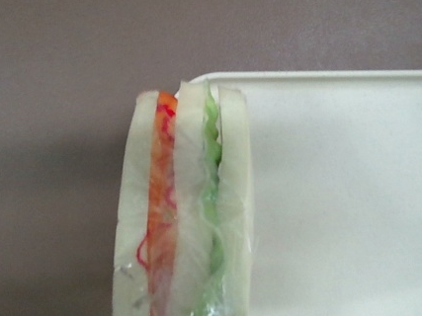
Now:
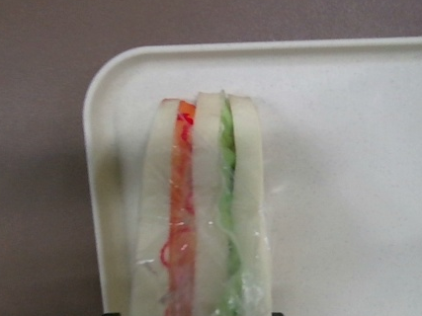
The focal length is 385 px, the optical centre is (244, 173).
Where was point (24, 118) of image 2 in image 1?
[107, 126]
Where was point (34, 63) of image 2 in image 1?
[117, 81]
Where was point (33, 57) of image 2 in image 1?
[117, 76]
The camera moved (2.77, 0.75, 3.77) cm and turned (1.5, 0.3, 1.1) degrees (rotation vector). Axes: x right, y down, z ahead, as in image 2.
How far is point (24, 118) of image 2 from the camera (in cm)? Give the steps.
Same point in image 1: (107, 126)
Lens distortion: small
Corrected for the turn = (107, 126) rotated by (-1.5, -0.3, -1.1) degrees = (104, 139)
Disparity in x = 104 - 24 = 80 px
Pixels from centre = 104 - 244 = -140 px
Depth = (focal length × move right - pixels from centre × move ahead) / disparity = (385 × 2.77 - (-140) × 3.77) / 80 = (1066.45 - (-527.8)) / 80 = 1594.25 / 80 = 19.9 cm
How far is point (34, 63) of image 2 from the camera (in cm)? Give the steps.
Same point in image 1: (117, 81)
Lens distortion: small
Corrected for the turn = (117, 81) rotated by (-1.5, -0.3, -1.1) degrees = (114, 94)
Disparity in x = 114 - 34 = 80 px
Pixels from centre = 114 - 244 = -130 px
Depth = (focal length × move right - pixels from centre × move ahead) / disparity = (385 × 2.77 - (-130) × 3.77) / 80 = (1066.45 - (-490.1)) / 80 = 1556.55 / 80 = 19.5 cm
